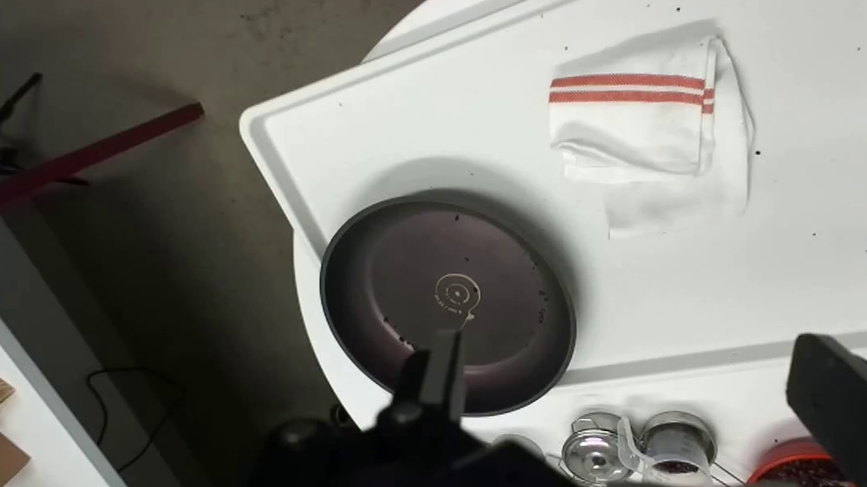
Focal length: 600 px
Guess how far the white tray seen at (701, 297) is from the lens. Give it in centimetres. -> In camera coordinates, the white tray seen at (701, 297) has a depth of 68.3 cm.
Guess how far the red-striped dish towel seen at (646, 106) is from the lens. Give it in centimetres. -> In camera coordinates, the red-striped dish towel seen at (646, 106) has a depth of 55.2 cm.
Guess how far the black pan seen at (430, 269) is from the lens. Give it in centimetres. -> In camera coordinates, the black pan seen at (430, 269) has a depth of 73.5 cm.
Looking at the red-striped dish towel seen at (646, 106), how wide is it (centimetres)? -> The physical width of the red-striped dish towel seen at (646, 106) comes out to 17.8 cm.
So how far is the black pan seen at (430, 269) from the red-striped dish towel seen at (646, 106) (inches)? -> distance from the black pan seen at (430, 269) to the red-striped dish towel seen at (646, 106) is roughly 12.8 in
